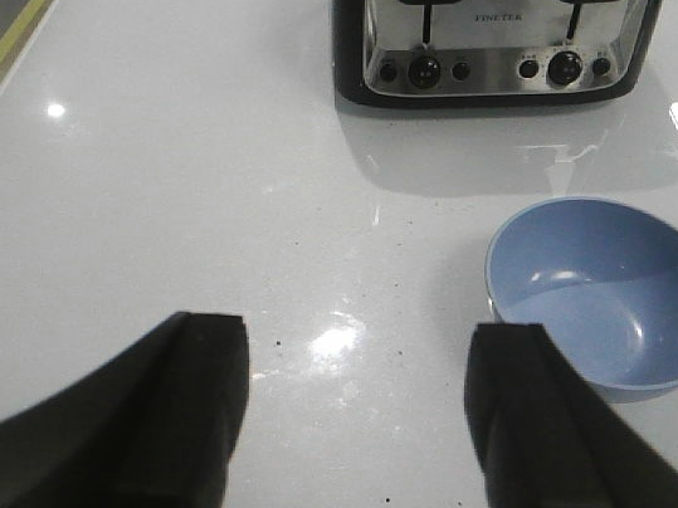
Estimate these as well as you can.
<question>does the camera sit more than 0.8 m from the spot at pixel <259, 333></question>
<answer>No</answer>
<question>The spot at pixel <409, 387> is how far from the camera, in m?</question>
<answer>Approx. 0.377 m</answer>
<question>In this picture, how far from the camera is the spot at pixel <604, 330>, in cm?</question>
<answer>Approx. 39.0 cm</answer>
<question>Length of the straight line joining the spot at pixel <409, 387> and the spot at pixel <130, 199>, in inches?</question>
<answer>Approx. 10.5 in</answer>
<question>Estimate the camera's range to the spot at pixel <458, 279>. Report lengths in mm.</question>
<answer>Approx. 427 mm</answer>
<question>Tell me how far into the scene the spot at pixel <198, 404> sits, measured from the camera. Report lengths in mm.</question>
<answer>Approx. 93 mm</answer>
